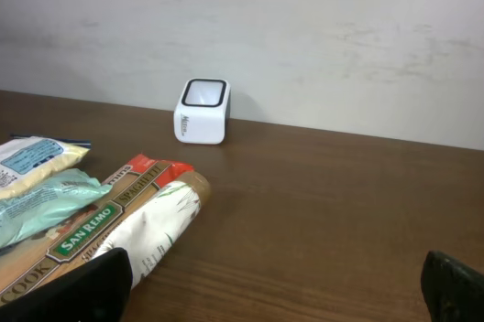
What distance is the green packet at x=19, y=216 from the camera at?
Options: 0.27m | 0.51m
0.27m
Is the green packet positioned to the left or right of the gripper in this frame?
Options: right | left
left
